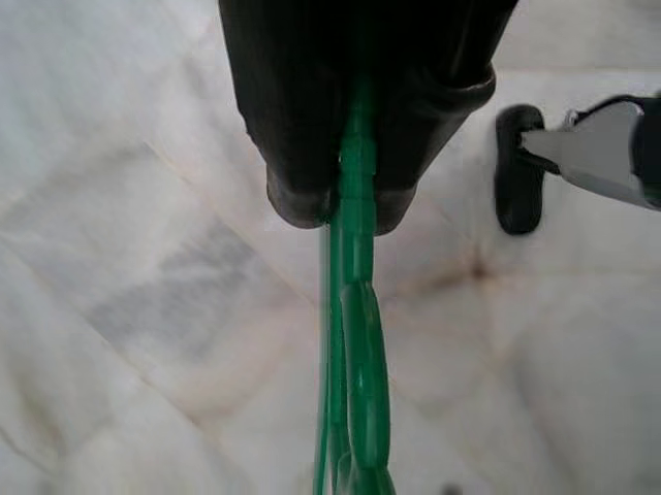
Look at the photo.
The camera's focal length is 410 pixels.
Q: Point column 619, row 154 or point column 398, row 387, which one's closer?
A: Point column 619, row 154 is in front.
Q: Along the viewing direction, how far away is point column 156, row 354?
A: Around 61.8cm.
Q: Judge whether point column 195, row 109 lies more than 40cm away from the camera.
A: Yes.
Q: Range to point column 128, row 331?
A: About 61.6cm from the camera.
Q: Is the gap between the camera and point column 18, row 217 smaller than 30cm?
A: No.
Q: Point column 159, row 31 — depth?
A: About 58.9cm.
